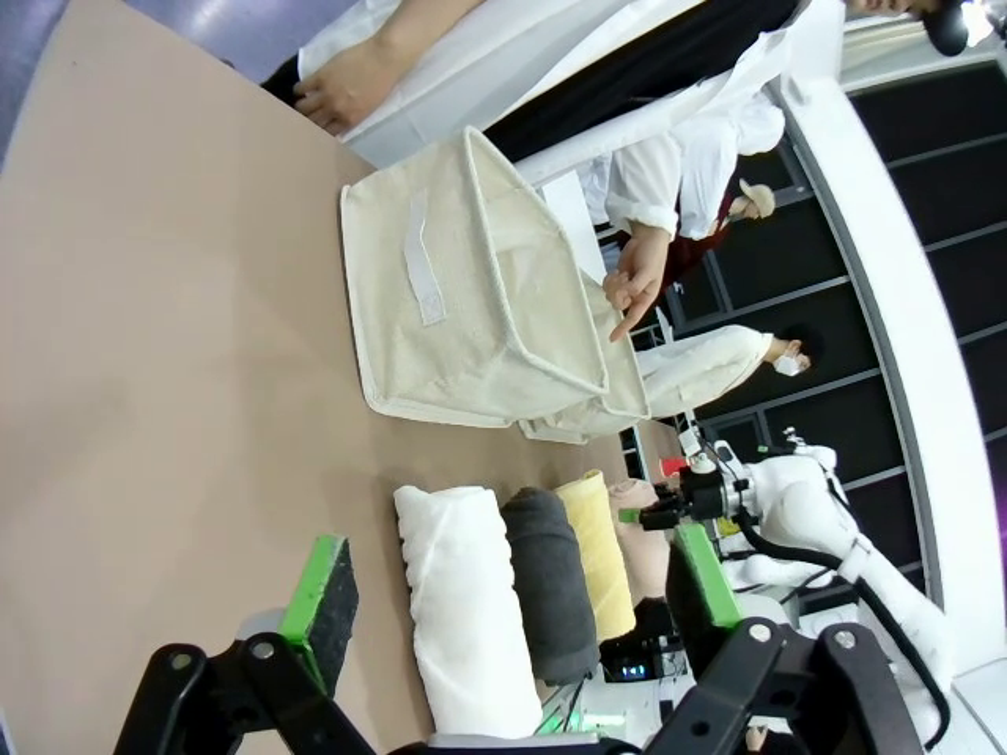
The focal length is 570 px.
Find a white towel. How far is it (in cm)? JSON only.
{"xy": [474, 659], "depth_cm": 37.7}
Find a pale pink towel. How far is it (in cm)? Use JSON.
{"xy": [645, 549], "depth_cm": 88.0}
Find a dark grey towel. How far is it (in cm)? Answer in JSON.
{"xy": [551, 585], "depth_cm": 54.4}
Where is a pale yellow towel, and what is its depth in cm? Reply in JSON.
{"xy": [586, 496], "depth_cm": 71.5}
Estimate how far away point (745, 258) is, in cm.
380.6
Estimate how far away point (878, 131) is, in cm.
329.4
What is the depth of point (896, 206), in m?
3.25
